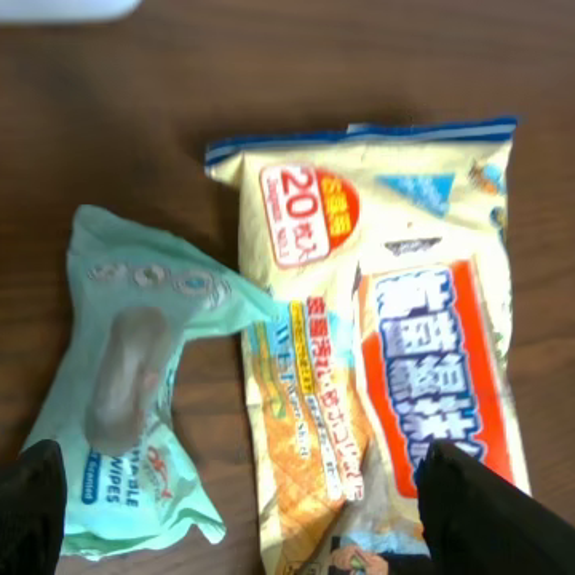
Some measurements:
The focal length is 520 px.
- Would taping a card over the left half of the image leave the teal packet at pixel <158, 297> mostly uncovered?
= no
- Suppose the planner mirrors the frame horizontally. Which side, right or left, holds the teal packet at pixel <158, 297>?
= right
